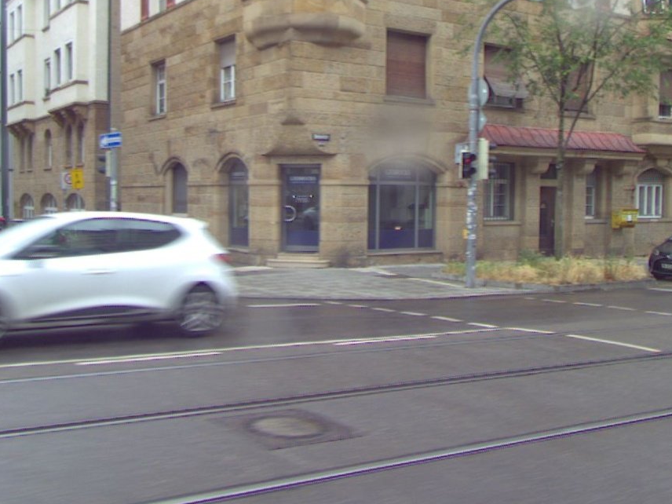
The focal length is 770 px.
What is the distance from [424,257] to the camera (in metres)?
21.3

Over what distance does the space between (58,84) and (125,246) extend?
86.0ft

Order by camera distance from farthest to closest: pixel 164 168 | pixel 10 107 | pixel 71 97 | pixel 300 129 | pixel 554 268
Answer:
pixel 10 107 > pixel 71 97 > pixel 164 168 > pixel 300 129 > pixel 554 268

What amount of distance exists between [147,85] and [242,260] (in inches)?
706

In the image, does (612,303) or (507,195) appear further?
(507,195)

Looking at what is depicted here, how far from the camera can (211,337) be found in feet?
30.2

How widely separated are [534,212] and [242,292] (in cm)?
1650

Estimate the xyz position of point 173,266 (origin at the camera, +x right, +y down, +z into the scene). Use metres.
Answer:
(-1.91, 0.17, 8.93)

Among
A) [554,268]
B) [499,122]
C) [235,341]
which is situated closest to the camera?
[235,341]

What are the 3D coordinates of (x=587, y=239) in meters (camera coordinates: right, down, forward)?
(8.08, -0.44, 26.21)

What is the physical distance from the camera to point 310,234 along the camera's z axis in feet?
67.0

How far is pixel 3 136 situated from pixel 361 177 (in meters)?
31.5

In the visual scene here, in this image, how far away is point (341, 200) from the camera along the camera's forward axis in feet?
65.2

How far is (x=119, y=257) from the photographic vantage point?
855 centimetres

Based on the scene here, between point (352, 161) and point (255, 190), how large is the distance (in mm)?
2616

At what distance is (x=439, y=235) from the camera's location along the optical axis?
22098 millimetres

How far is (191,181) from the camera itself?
75.0 feet

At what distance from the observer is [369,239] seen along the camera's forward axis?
21178mm

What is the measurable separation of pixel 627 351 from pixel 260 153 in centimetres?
1282

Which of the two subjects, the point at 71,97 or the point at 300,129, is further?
the point at 71,97

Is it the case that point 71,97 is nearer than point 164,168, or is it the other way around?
point 164,168

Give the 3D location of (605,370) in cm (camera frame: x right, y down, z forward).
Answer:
(247, 104, 754)

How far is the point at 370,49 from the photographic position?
20094 millimetres
